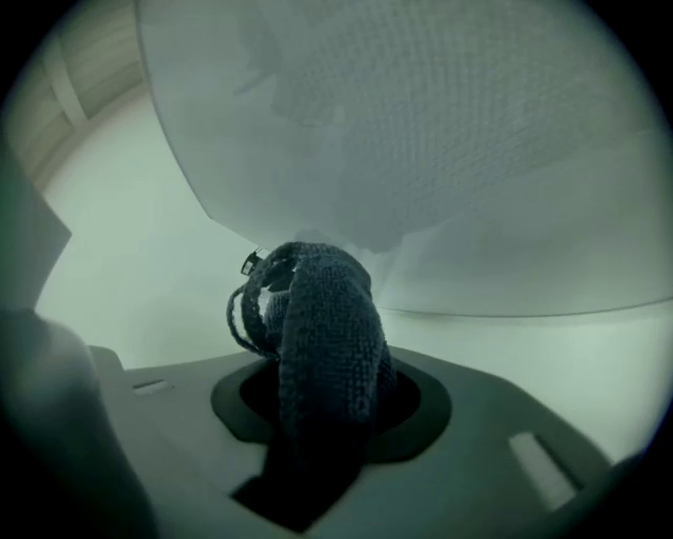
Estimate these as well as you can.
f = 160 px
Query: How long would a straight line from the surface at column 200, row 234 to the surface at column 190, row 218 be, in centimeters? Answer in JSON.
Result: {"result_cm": 7.9}
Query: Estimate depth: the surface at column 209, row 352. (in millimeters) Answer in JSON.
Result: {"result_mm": 383}
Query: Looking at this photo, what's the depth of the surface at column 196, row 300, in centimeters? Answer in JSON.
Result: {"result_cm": 40.3}
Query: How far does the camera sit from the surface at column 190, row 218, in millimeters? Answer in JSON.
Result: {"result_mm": 440}
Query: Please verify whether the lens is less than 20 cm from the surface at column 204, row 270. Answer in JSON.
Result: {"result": false}
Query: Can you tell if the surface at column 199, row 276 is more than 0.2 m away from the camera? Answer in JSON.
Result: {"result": true}
